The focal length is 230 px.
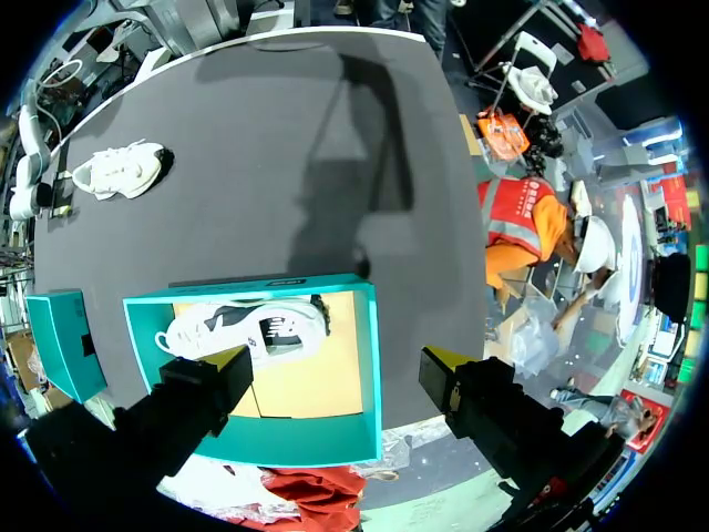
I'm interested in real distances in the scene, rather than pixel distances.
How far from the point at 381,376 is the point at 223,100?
66.7 cm

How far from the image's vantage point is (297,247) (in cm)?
39.4

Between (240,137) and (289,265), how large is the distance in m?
0.269

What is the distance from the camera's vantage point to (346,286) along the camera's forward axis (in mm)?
262

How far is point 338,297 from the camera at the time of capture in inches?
15.78

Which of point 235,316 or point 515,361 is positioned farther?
point 515,361

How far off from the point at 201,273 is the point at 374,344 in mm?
331

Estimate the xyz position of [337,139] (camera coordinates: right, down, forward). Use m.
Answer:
(-0.013, -0.231, 0.393)

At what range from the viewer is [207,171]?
1.221 ft

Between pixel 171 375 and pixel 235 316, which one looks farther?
pixel 235 316

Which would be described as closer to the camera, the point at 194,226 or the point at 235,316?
the point at 235,316

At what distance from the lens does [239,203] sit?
38.2cm

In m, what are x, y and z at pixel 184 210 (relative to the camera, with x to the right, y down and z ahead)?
(-0.310, -0.104, 0.371)

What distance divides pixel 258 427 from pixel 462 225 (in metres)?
0.571

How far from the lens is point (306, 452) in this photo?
0.298 metres

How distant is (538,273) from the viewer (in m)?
0.988

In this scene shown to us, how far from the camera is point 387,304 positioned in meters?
0.412
